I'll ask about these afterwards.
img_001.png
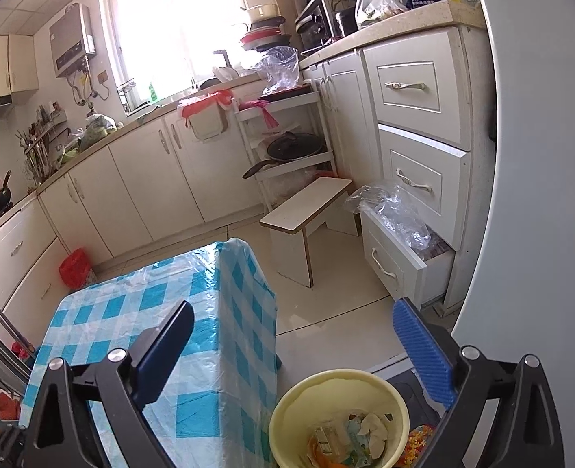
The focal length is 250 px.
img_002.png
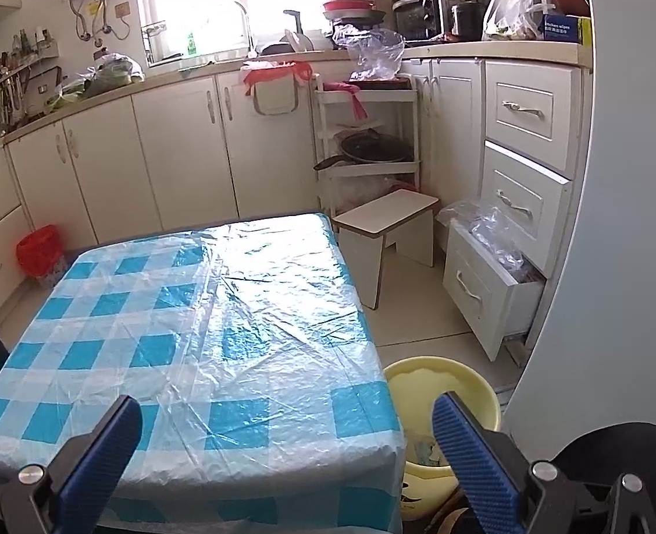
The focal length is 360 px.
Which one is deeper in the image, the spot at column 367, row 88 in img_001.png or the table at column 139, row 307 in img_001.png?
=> The spot at column 367, row 88 in img_001.png
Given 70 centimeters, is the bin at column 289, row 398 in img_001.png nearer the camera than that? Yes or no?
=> Yes
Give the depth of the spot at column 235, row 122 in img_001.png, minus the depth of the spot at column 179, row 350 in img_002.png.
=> 77.7 centimeters
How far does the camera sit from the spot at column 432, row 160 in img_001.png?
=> 43.4 centimeters
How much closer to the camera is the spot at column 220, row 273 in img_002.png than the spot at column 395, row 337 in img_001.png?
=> 13.4 centimeters
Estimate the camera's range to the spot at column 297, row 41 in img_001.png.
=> 129.0 centimeters
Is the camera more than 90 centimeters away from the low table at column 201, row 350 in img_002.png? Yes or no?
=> No
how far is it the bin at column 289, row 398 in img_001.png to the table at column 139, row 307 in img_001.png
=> 30.6 centimeters
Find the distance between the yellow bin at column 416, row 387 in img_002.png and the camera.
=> 58.8 centimeters
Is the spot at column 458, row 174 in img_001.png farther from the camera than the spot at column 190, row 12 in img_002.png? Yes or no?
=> No
